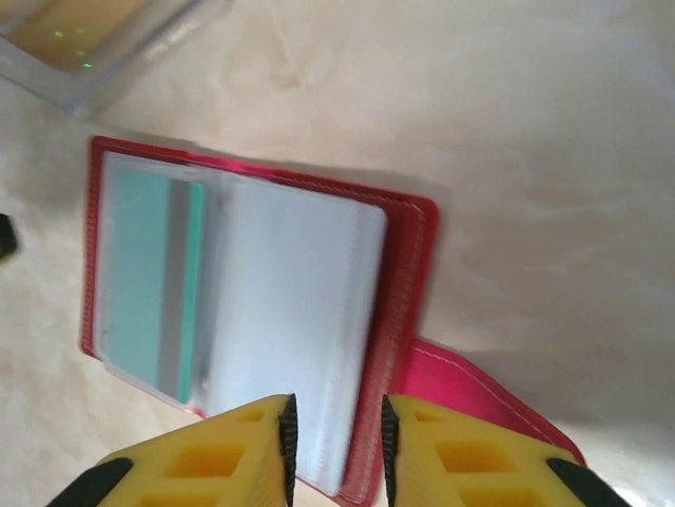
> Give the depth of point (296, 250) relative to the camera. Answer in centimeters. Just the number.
13.3
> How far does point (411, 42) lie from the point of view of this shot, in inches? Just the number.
4.7
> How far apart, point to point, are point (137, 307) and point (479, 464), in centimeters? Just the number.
14.7
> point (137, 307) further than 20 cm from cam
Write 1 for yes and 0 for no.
0
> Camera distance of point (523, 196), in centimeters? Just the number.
10.7
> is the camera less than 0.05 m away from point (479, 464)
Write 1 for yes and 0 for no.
0
